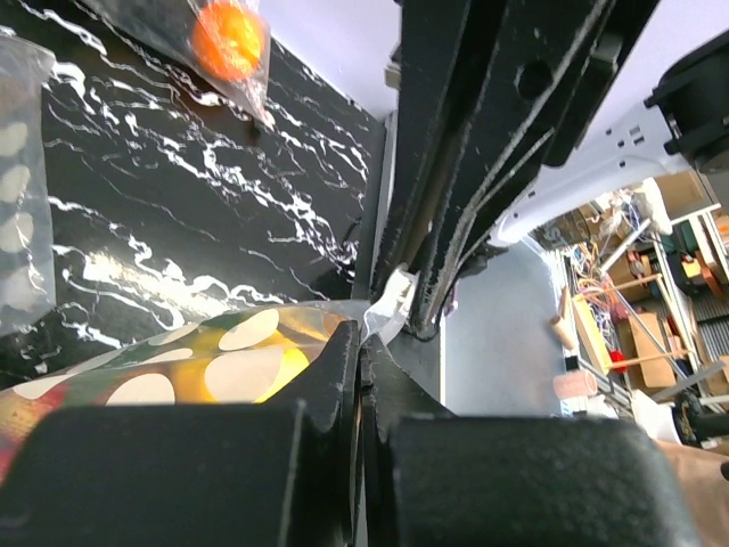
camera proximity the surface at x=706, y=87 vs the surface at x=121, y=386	the surface at x=121, y=386
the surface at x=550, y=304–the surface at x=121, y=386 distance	90.7 cm
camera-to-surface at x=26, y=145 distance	32.4 cm
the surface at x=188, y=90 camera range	47.4 cm
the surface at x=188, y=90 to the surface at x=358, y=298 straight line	29.8 cm
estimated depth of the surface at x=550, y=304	93.7 cm
